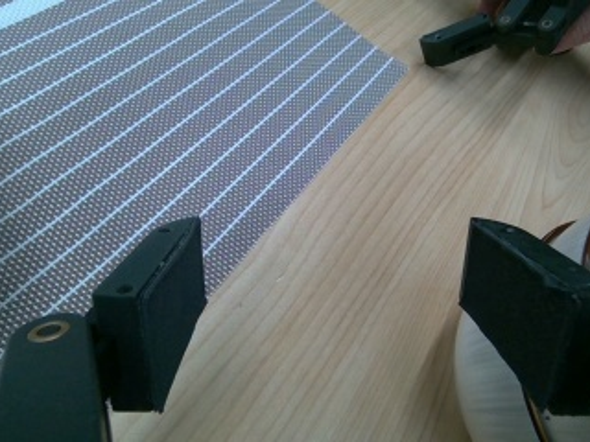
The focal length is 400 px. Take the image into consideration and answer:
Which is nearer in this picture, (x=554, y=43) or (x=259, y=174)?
(x=259, y=174)

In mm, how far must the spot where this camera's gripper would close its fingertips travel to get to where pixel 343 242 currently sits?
75

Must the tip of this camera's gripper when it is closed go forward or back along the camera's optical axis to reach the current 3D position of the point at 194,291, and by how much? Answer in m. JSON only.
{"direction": "back", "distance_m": 0.017}

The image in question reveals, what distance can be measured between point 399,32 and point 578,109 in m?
0.15

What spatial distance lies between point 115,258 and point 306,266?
78mm

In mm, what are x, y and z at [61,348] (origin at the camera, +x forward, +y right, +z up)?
(61, -36, -20)

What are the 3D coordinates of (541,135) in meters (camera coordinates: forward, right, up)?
(0.266, 0.166, 0.058)

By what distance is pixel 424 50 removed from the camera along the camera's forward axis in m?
0.25

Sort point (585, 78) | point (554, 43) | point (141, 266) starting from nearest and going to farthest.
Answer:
point (141, 266) → point (554, 43) → point (585, 78)

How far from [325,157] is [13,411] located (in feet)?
0.57

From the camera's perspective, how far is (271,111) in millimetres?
208

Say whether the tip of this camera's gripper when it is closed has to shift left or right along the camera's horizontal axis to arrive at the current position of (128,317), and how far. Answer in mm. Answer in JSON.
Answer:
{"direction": "left", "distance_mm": 39}

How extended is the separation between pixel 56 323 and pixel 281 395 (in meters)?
0.10

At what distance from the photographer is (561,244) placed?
0.12 m

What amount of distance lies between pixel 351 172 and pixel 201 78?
9.0 centimetres

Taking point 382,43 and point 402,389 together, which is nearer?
point 402,389

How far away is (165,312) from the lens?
78 millimetres

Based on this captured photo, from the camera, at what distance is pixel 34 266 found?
14.5 cm

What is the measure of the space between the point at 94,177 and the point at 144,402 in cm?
11.9

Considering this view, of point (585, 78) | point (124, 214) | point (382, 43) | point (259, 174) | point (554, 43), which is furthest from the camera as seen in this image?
point (585, 78)

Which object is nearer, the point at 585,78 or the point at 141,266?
the point at 141,266

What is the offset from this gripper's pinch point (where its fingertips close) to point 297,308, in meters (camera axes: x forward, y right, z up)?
(0.054, -0.010, -0.029)

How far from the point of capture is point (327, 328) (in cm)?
16.8

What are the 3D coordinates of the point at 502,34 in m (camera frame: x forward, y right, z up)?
(0.230, 0.121, 0.109)

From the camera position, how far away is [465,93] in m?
0.26

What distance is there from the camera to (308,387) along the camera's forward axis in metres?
0.16

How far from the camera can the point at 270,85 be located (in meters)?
0.21
